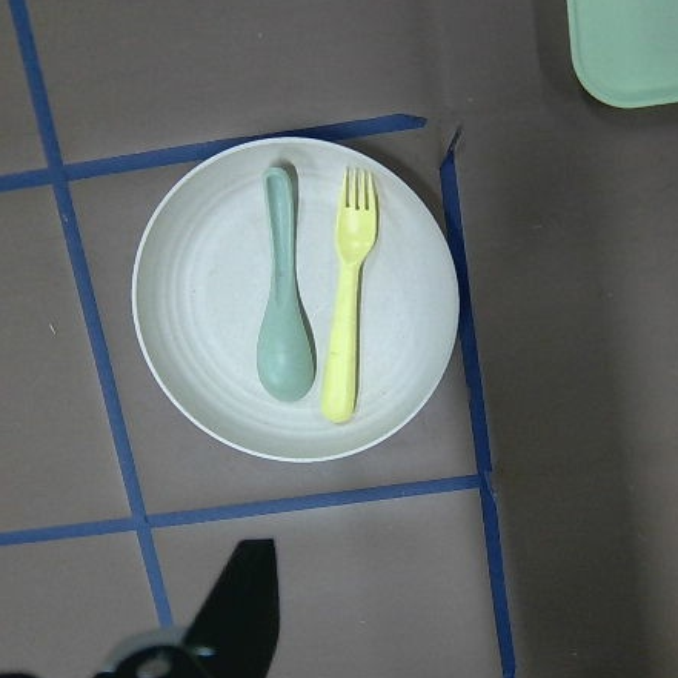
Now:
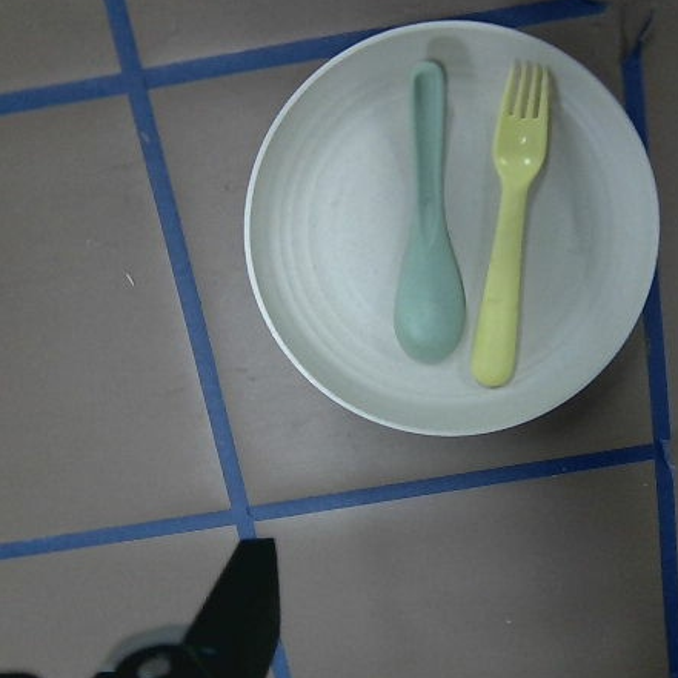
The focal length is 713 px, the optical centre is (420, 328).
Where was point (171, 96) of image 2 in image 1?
[86, 186]
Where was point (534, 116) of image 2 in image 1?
[365, 208]
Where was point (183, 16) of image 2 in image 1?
[93, 128]
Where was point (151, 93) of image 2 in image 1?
[70, 184]
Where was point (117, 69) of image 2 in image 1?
[44, 165]
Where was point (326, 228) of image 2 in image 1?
[204, 292]
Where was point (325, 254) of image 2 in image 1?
[203, 312]
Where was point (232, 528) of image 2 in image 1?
[134, 532]
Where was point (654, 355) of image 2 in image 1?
[475, 401]
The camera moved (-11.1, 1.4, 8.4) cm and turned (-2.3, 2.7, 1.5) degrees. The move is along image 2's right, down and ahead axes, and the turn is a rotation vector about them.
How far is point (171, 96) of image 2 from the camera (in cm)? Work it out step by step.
Same point in image 1: (86, 186)
Lens distortion: small
With the camera's turn undone = (86, 186) rotated by (2.3, -2.7, -1.5) degrees = (37, 162)
Parallax in x = 37 - 171 = -134 px
Pixels from centre = 37 - 420 = -383 px
Depth = (focal length · move right - pixels from centre · move ahead) / parallax = (713 · (-11.1) - (-383) · 8.4) / (-134) = (-7914.3 - (-3217.2)) / (-134) = -4697.1 / (-134) = 35.1 cm
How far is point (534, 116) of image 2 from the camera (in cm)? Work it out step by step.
Same point in image 1: (365, 208)
Lens distortion: small
With the camera's turn undone = (365, 208) rotated by (2.3, -2.7, -1.5) degrees = (327, 180)
Parallax in x = 327 - 534 = -207 px
Pixels from centre = 327 - 420 = -93 px
Depth = (focal length · move right - pixels from centre · move ahead) / parallax = (713 · (-11.1) - (-93) · 8.4) / (-207) = (-7914.3 - (-781.2)) / (-207) = -7133.1 / (-207) = 34.5 cm
